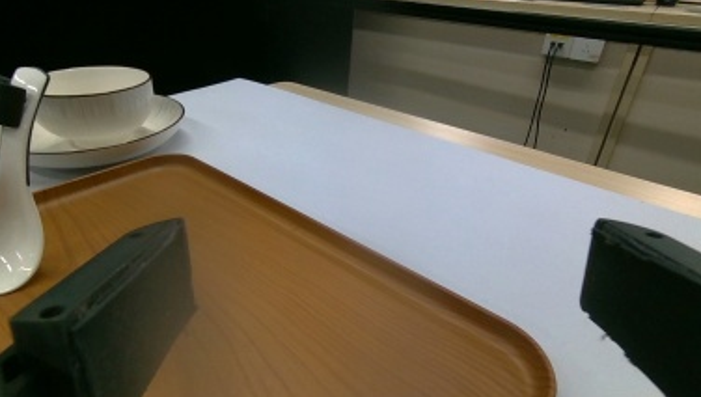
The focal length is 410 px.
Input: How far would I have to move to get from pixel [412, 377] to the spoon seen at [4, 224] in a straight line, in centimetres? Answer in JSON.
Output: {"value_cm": 25.6}
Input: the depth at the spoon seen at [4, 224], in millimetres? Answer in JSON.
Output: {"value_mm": 244}
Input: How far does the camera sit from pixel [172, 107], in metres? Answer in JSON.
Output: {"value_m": 0.466}
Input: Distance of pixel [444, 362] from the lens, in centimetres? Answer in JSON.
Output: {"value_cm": 20.6}
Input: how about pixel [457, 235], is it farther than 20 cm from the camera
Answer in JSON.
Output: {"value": true}
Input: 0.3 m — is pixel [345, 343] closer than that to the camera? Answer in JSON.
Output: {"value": true}
